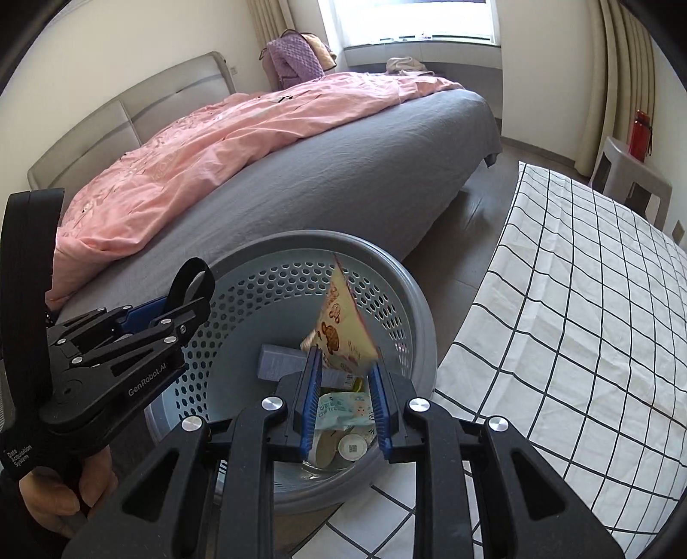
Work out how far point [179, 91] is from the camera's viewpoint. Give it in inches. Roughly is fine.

51

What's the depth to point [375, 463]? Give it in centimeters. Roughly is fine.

12

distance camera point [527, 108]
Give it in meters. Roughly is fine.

1.10

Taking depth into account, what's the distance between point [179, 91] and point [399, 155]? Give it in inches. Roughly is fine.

81

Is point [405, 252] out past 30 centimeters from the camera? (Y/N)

Y.

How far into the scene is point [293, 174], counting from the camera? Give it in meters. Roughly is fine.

0.36

